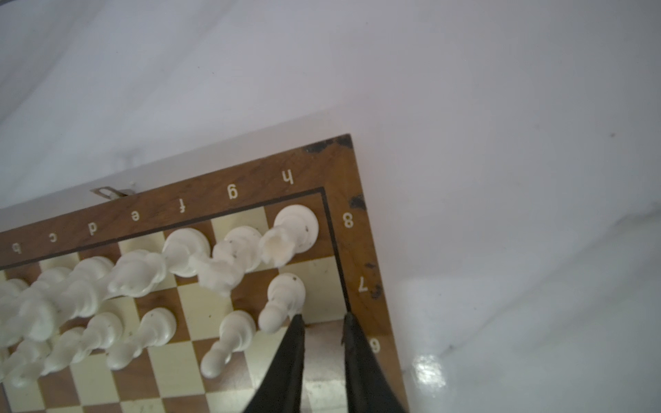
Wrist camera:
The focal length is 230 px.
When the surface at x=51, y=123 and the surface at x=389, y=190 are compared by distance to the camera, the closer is the surface at x=389, y=190.
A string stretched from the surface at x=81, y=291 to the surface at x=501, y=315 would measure 6.6 inches.
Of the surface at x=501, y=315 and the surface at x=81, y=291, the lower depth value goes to the surface at x=81, y=291.
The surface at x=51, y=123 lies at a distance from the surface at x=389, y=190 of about 7.3 inches.
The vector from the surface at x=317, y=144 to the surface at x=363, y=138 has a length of 0.9 inches.
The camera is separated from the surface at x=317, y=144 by 3.7 inches.
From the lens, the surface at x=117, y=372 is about 4.7 inches away.
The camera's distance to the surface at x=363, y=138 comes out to 4.1 inches.
